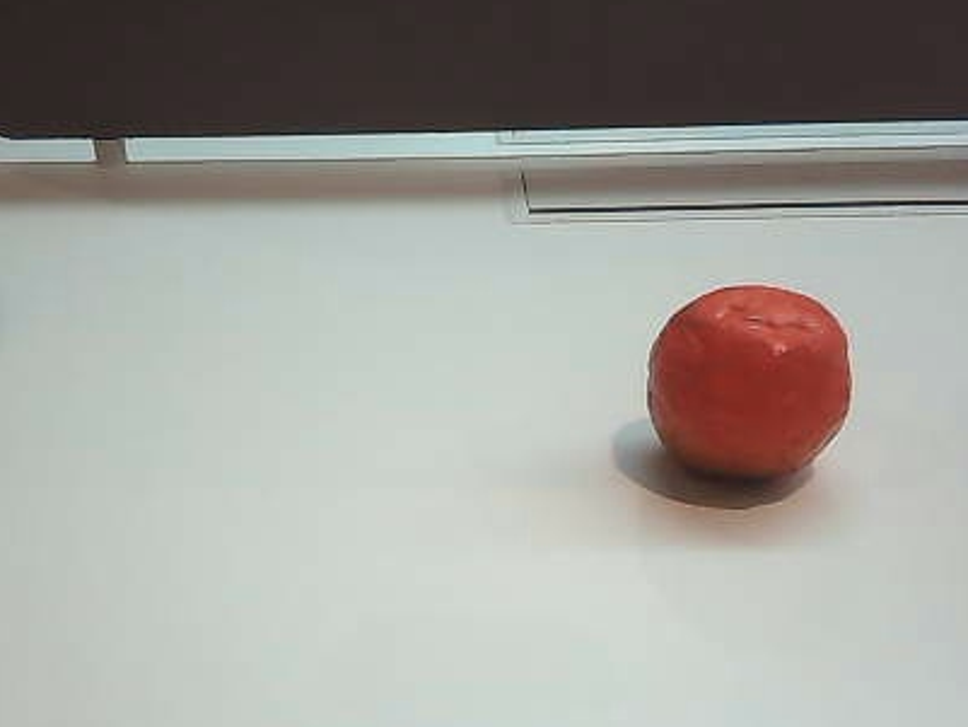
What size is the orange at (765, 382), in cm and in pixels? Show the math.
Real size ≈ 7.2 cm
Endpoints: (648, 382), (850, 382)
Size in pixels = 850 - 648 = 202 px
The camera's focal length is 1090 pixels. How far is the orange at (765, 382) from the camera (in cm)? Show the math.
Depth = focal length · real size / size in pixels = 1090 · 7.2 / 202 = 38.9 cm
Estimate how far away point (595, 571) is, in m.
0.38
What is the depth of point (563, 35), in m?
0.77
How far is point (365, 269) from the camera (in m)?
0.64
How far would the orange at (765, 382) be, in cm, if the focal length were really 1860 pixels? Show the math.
Depth = focal length · real size / size in pixels = 1860 · 7.2 / 202 = 66.3 cm
